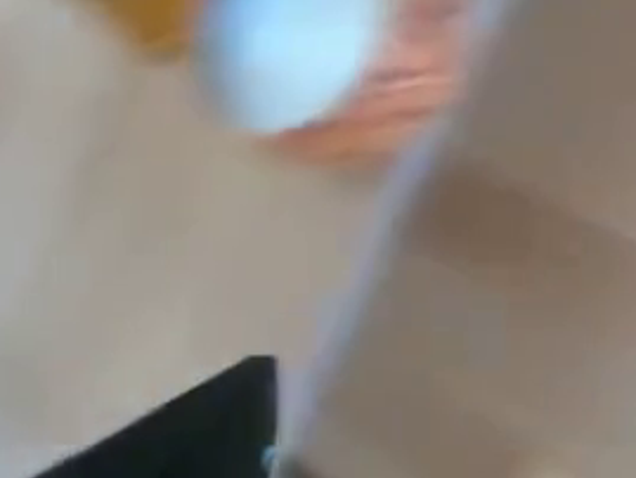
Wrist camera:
<question>What's the distance from my viewpoint to point (391, 379) in cm? A rough figure will do. Tell me briefly.</question>
<answer>Around 35cm.</answer>
<question>Camera-to-point (157, 195) range in cm? A rough figure will do. Tell me briefly.</question>
<answer>About 24cm from the camera.</answer>
<question>Now determine: point (492, 114) or point (1, 209), which is farther from the camera? Tell me briefly.</question>
<answer>Point (1, 209) is more distant.</answer>
